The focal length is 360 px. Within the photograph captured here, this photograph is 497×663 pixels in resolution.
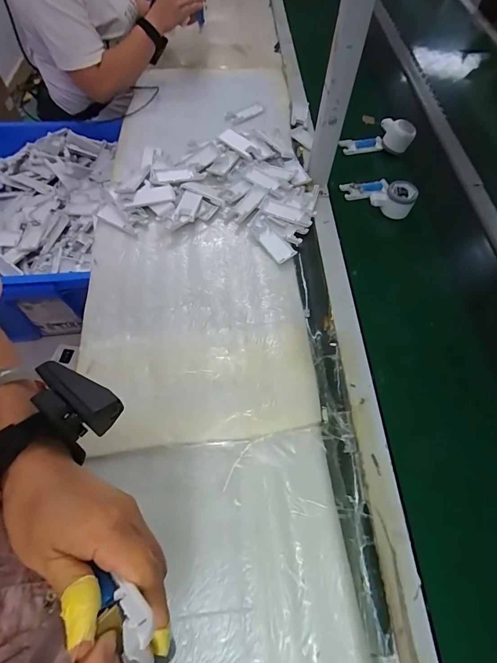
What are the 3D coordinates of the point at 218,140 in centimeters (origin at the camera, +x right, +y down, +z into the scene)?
(-6.3, -40.5, 73.1)

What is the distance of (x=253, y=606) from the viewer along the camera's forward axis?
1.373 feet

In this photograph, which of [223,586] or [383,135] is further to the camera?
[383,135]

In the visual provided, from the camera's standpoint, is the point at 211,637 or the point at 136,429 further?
the point at 136,429

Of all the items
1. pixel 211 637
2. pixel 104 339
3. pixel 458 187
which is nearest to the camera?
pixel 211 637

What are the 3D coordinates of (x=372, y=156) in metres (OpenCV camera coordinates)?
(0.291, -0.413, 0.817)

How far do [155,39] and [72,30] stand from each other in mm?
307

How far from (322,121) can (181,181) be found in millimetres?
291

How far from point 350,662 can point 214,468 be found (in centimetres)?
24.3

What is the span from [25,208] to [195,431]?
706 mm

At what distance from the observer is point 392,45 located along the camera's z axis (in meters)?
1.085

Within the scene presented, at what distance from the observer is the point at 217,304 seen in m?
0.588

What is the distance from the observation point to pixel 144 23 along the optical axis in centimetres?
79.6

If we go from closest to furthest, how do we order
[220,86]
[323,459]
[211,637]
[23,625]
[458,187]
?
[23,625]
[211,637]
[323,459]
[458,187]
[220,86]

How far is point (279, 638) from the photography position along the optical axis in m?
0.404

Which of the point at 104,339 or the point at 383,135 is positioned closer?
the point at 104,339

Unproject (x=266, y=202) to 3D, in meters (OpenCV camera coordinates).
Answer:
(0.035, -0.253, 0.681)

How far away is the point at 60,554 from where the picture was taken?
21.6cm

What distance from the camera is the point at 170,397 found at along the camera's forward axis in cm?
50.8

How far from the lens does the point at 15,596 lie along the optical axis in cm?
23.6

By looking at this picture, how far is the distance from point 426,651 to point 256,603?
189mm

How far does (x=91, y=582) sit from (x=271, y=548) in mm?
287

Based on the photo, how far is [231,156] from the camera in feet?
2.453
